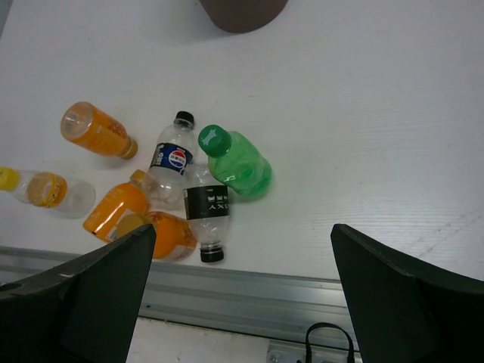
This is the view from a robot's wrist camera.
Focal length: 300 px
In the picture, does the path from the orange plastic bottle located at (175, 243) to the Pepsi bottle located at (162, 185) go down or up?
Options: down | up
up
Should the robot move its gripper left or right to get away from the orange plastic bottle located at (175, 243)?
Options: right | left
right
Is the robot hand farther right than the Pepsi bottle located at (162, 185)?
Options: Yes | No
Yes
